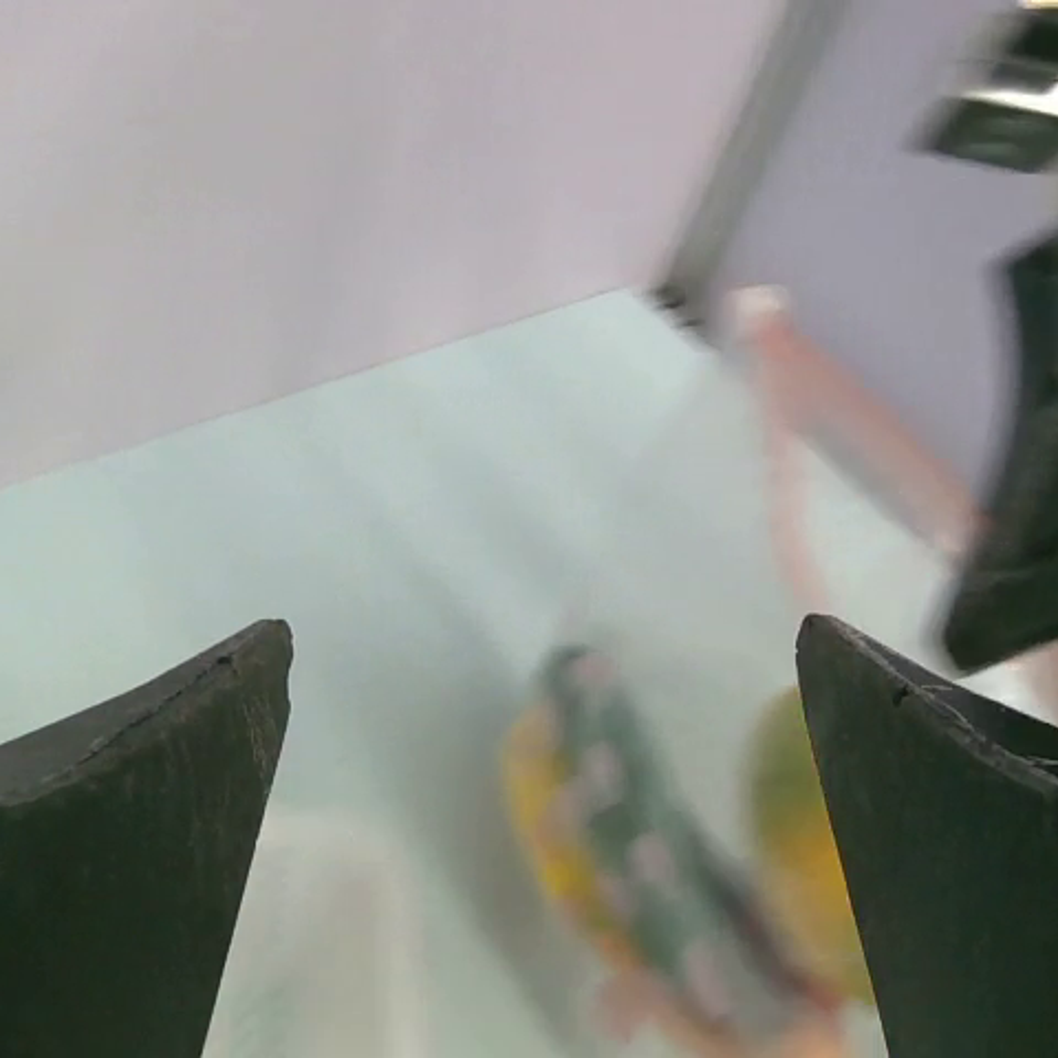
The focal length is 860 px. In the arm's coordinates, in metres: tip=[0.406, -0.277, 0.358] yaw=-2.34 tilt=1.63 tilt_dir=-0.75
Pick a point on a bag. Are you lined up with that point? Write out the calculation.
Bag: pixel (710, 959)
Where the gripper would land if lowered vertically: (384, 993)
Gap right in the image ≈ 0.126 m
Gap up in the image ≈ 0.018 m
Image right, in the arm's axes = (cos(yaw), sin(yaw)) = (cos(-2.34), sin(-2.34)) = (-0.696, -0.718)
Image up, in the arm's axes = (-sin(yaw), cos(yaw)) = (0.718, -0.696)
Move = gap right · image right + gap up · image up = 0.126 · (-0.696, -0.718) + 0.018 · (0.718, -0.696) = (-0.075, -0.103) m
Goal = tip + move = (0.406, -0.277) + (-0.075, -0.103) = (0.331, -0.380) m
Length of the move = √((-0.075)² + (-0.103)²) = 0.127 m
Lined up (within 0.02 m)? 0.127 ≥ 0.02, so no
